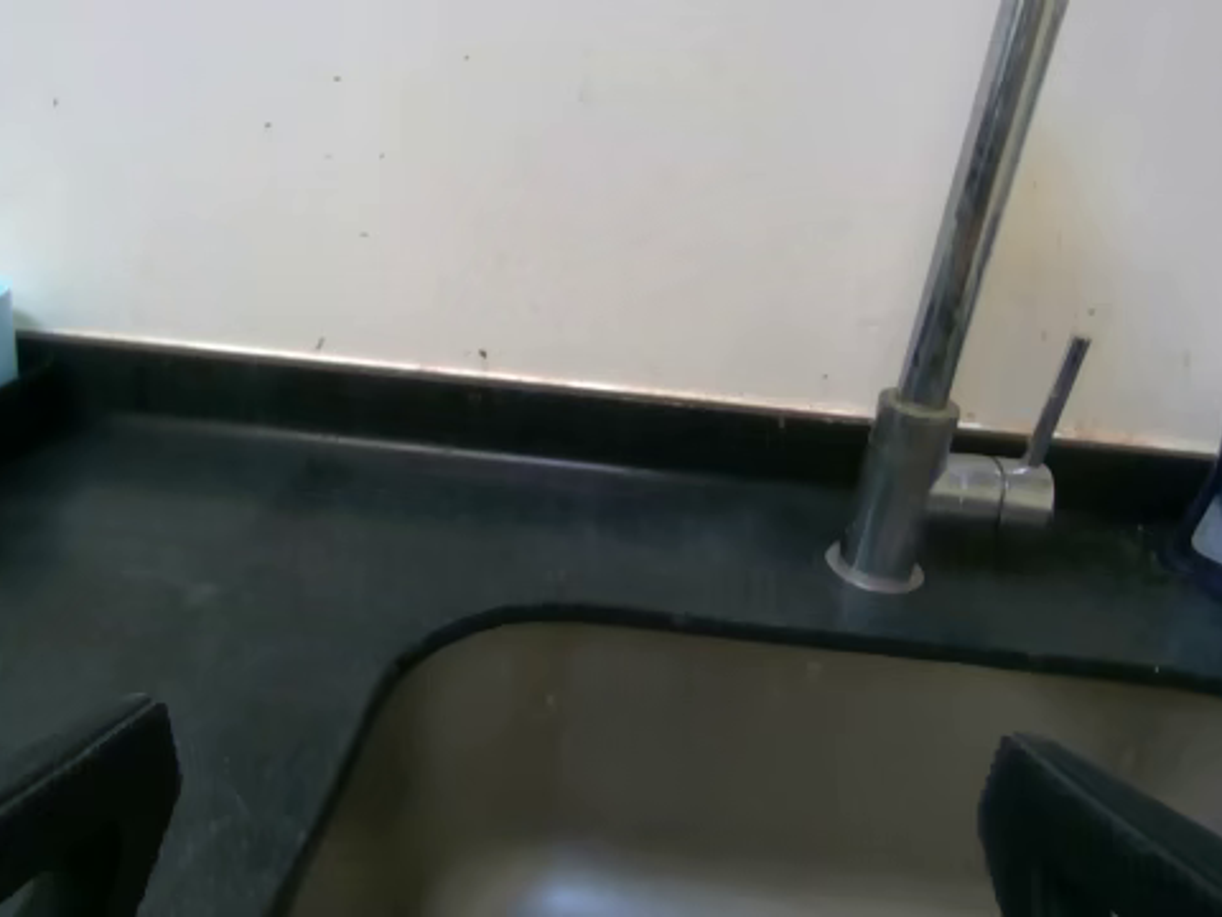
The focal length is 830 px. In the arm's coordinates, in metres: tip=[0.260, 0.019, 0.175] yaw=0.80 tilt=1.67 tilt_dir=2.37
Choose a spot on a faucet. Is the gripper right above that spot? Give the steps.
Faucet: at (925, 482)
Where the gripper would land: below the picture
Offset right in the picture ≈ 0.140 m
Offset up in the picture ≈ 0.258 m
Picture right, in the arm's axes = (cos(yaw), sin(yaw)) = (cos(0.80), sin(0.80)) = (0.697, 0.717)
Picture up, in the arm's axes = (-sin(yaw), cos(yaw)) = (-0.717, 0.697)
Move = offset right × picture right + offset up × picture up = 0.140 × (0.697, 0.717) + 0.258 × (-0.717, 0.697) = (-0.087, 0.280) m
New position = tip + move = (0.260, 0.019) + (-0.087, 0.280) = (0.173, 0.299) m
Distance to move = √((-0.087)² + 0.280²) = 0.293 m
Lined up (within 0.02 m)? 0.293 ≥ 0.02, so no
